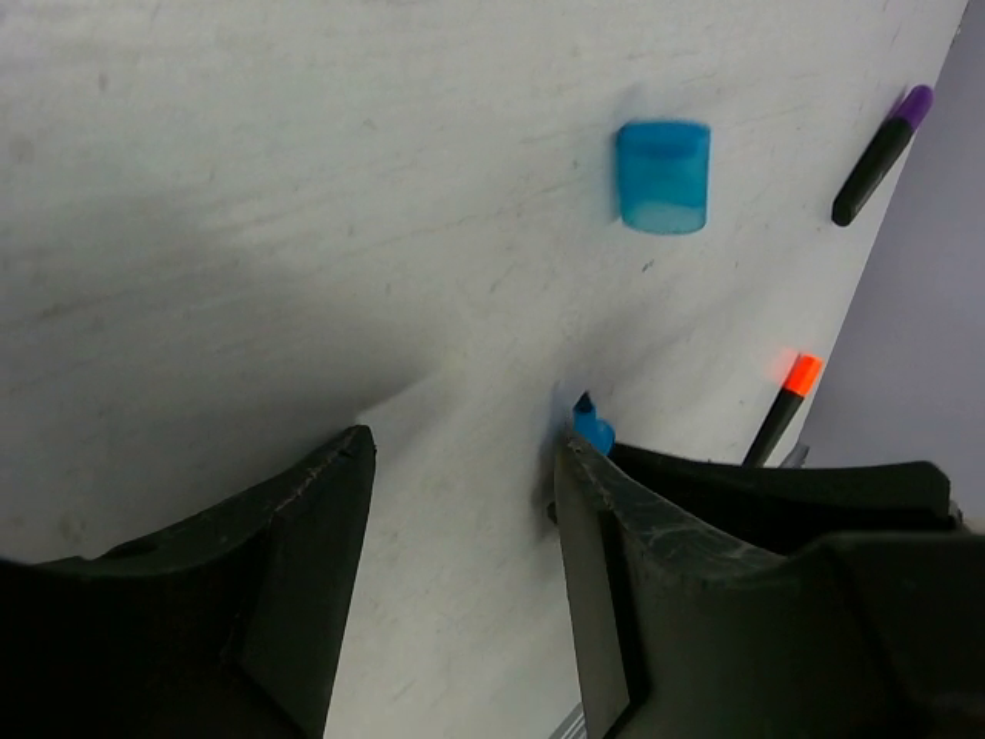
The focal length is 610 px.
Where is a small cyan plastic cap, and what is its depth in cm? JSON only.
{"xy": [662, 154], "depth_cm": 17.9}
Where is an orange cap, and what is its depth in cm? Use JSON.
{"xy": [802, 377], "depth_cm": 48.7}
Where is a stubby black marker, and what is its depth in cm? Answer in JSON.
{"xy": [890, 142], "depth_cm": 38.9}
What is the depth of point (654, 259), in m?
0.233
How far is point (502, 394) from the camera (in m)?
0.193
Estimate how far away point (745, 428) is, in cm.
46.1
